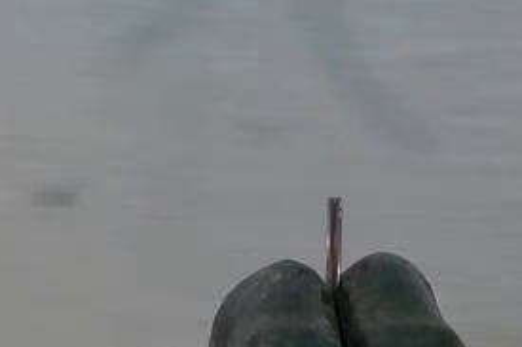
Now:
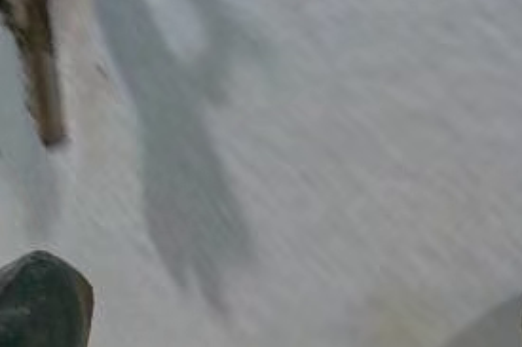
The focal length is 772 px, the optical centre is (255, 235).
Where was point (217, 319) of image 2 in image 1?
out of view
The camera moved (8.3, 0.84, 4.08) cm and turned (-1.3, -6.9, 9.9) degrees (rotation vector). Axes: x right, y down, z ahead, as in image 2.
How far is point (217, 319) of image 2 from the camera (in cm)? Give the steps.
Same point in image 1: out of view, so can't triangulate
Depth by eye ≈ 16.2 cm
